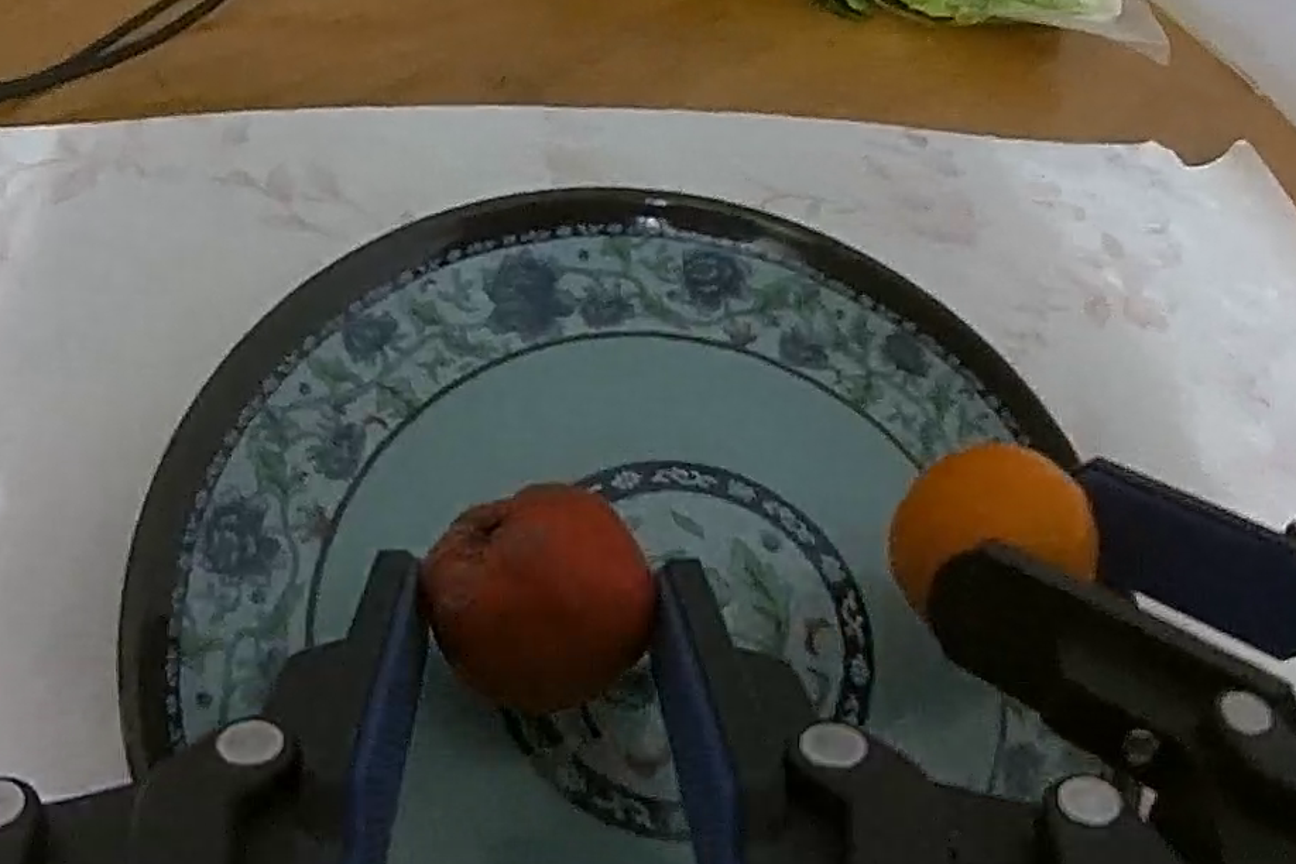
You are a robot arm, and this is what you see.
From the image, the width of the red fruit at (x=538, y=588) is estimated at 2.9 centimetres.
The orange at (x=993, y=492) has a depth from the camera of 11.5 centimetres.
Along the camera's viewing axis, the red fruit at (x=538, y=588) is 10.5 centimetres out.
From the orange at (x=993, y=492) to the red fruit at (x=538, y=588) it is 6.9 centimetres.
